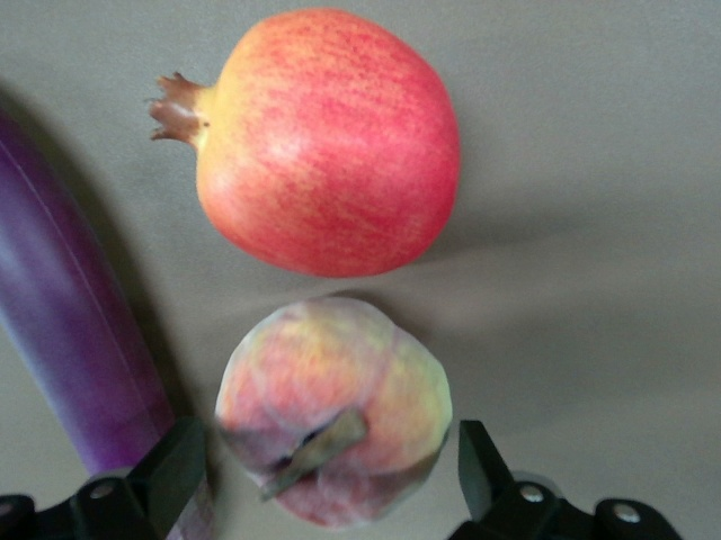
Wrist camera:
Q: how far away is the eggplant from the gripper's fingertips in x, y and z? use cm and camera axes x right, y down, z forward, measuring from the fingertips.
A: (-9.6, -4.0, -0.7)
Q: Where does the peach lie, in cm, relative to the point between the gripper's closed fingertips? Use camera axes x right, y down, z forward.
A: (0.2, -1.3, -3.3)
